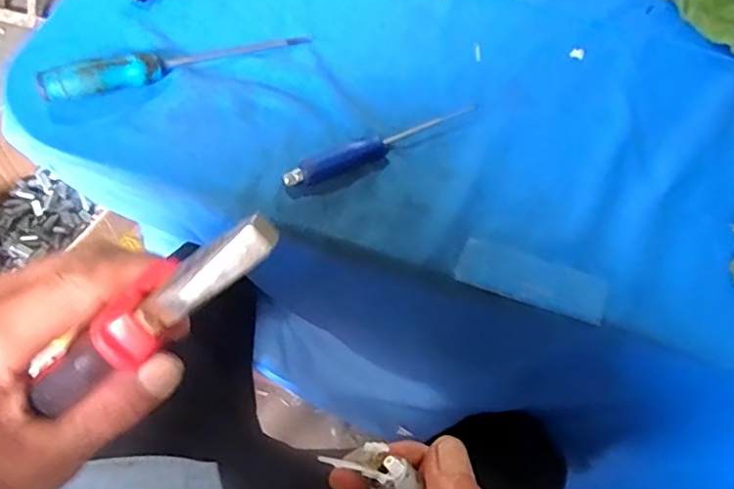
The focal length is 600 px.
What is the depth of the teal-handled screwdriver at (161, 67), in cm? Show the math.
Opposite edges: (39, 86), (310, 41)
Real size across the line of sight ≈ 24.9 cm
Size in pixels = √((310 - 39)² + (86 - 41)²) = 275 px
Depth = focal length · real size / size in pixels = 600 · 24.9 / 275 = 54.3 cm
